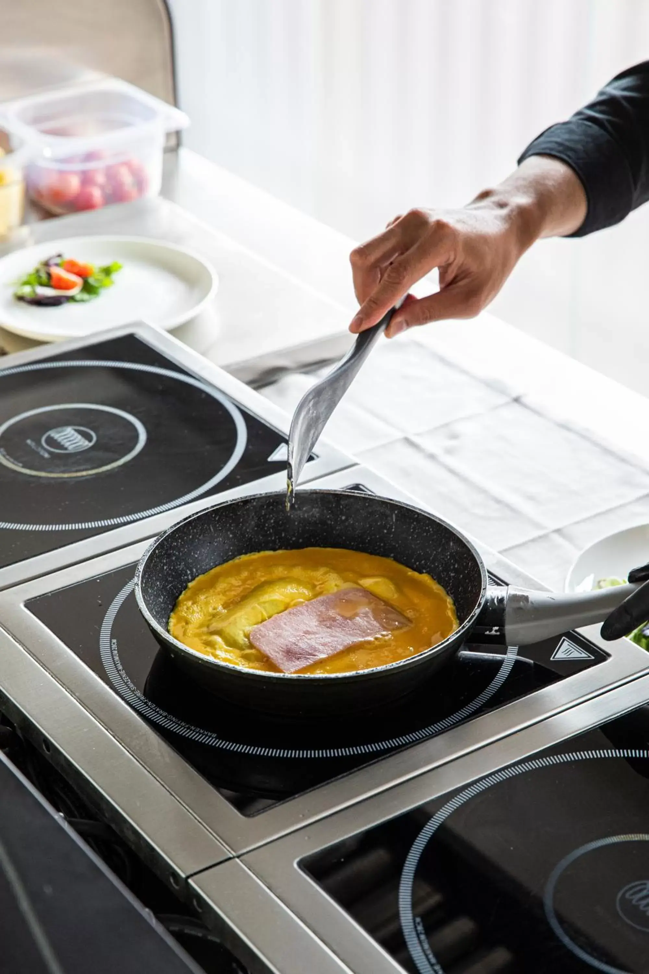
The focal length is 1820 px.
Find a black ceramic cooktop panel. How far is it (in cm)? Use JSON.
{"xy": [265, 740], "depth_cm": 122.0}
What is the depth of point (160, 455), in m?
1.602
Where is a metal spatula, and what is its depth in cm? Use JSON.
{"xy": [325, 402], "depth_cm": 140.2}
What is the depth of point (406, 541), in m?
1.381
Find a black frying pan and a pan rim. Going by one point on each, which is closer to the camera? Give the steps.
Black frying pan: pixel (345, 533), depth ≈ 140.6 cm
Pan rim: pixel (309, 675), depth ≈ 118.7 cm
Comparison: 118.7 < 140.6
Answer: pan rim
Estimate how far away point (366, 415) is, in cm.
177.7
